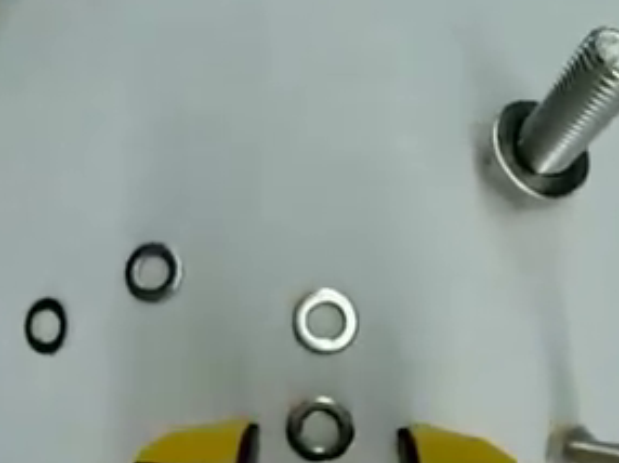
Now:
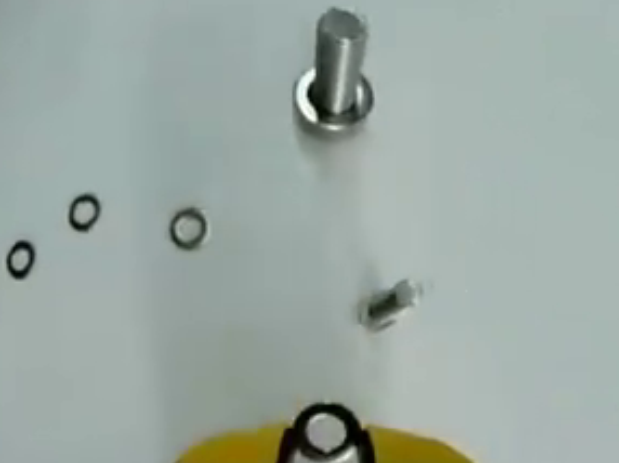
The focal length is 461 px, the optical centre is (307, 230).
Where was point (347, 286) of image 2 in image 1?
[529, 411]
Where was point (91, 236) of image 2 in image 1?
[159, 310]
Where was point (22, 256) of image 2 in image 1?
[52, 324]
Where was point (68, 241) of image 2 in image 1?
[122, 313]
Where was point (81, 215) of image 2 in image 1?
[146, 277]
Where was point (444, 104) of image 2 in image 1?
out of view
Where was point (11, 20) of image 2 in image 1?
out of view
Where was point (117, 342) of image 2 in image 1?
out of view
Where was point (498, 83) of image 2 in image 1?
out of view
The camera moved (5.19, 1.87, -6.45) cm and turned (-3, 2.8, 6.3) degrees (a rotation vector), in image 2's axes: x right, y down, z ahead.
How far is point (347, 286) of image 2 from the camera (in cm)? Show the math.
In image 1: (529, 411)
Lens distortion: too large to triangulate
Estimated depth ≈ 19.5 cm
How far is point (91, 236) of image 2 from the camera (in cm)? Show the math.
In image 1: (159, 310)
Lens distortion: too large to triangulate
Estimated depth ≈ 20.1 cm
